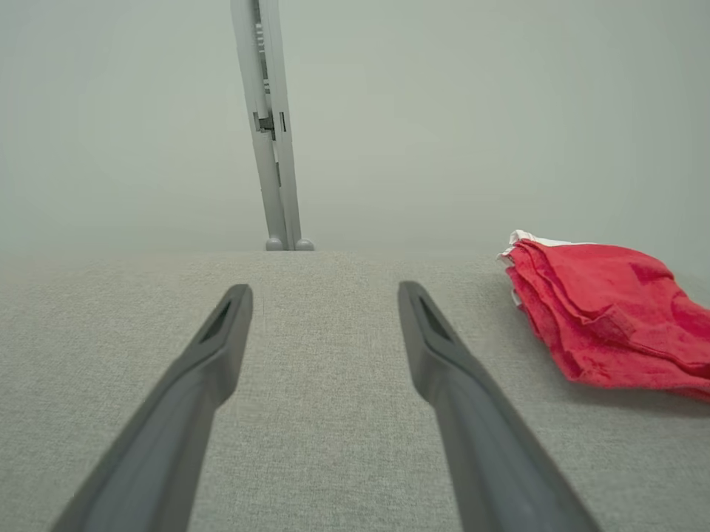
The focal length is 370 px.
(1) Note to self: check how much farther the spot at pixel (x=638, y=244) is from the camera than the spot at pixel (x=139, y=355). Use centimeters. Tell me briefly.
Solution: Close to 46.9 centimeters.
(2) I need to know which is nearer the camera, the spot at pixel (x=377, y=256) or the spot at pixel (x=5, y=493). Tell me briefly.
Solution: The spot at pixel (x=5, y=493), I think.
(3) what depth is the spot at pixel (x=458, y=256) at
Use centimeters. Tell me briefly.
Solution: I'd say 46.2 centimeters.
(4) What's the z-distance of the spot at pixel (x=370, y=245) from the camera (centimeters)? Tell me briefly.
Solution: About 78.9 centimeters.
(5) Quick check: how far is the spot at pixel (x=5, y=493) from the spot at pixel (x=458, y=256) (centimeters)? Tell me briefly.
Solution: That's roughly 46.3 centimeters.
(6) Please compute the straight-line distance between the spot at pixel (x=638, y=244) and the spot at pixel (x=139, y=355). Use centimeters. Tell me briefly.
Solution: Close to 88.5 centimeters.
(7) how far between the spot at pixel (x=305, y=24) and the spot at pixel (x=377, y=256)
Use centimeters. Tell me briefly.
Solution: 42.1 centimeters
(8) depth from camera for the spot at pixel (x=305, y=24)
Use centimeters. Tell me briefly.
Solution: Estimated at 58.8 centimeters.
